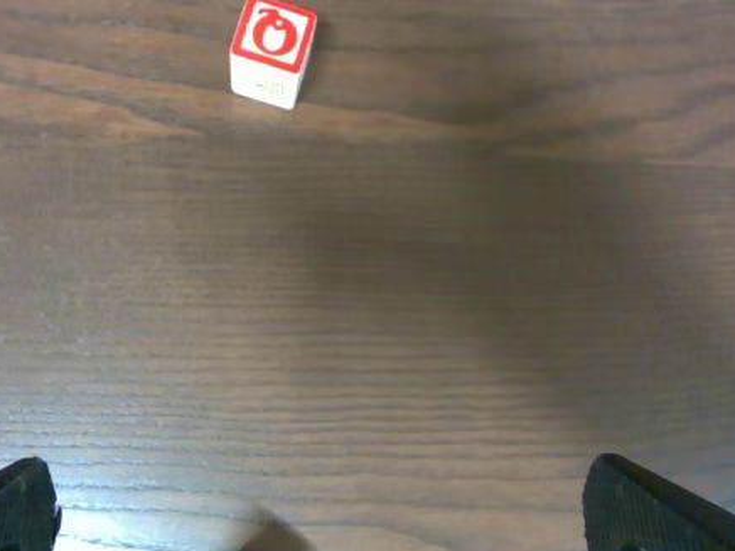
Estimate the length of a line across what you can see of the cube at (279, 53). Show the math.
Physical size ≈ 3.1 cm
Opposite edges: (233, 40), (307, 62)
Size in pixels = √((307 - 233)² + (62 - 40)²) = 77 px
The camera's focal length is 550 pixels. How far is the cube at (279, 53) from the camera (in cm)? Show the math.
Distance = focal length × physical size / size in pixels = 550 × 3.1 / 77 = 22.1 cm
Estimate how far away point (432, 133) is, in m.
0.256
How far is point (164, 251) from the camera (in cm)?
23.3
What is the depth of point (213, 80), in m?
0.247
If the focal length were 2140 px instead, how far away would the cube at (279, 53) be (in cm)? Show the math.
Distance = focal length × physical size / size in pixels = 2140 × 3.1 / 77 = 86.2 cm
